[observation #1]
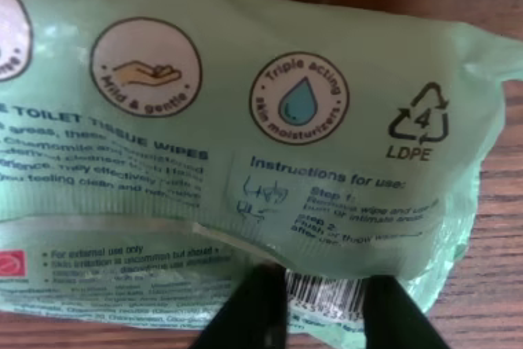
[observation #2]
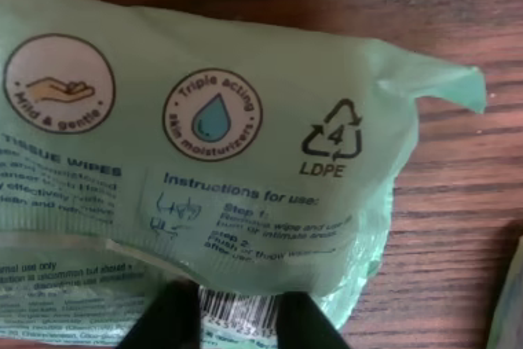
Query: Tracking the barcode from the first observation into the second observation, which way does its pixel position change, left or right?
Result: Left.
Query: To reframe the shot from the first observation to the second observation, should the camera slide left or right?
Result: Right.
